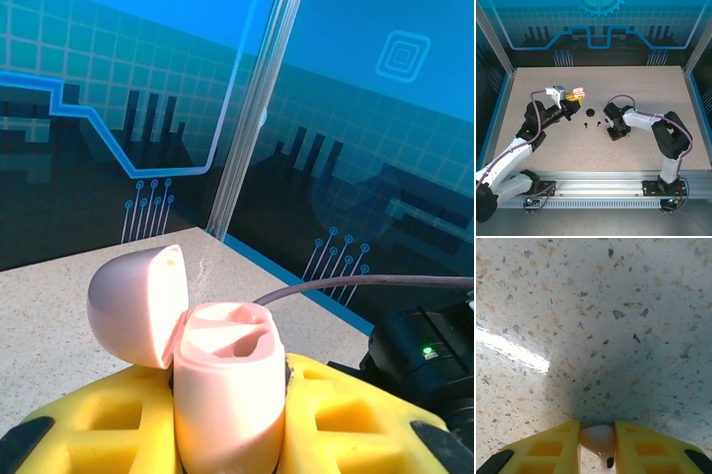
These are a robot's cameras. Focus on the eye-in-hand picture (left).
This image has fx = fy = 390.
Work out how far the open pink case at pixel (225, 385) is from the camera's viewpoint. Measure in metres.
0.060 metres.

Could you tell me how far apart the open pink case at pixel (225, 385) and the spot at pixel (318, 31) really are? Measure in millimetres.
838 millimetres.

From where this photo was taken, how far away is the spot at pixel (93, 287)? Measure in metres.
0.072 metres.

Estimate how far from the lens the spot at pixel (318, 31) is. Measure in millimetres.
761 millimetres.

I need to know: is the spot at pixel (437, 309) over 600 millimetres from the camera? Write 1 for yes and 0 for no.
0

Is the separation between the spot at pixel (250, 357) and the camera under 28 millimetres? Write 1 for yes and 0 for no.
0

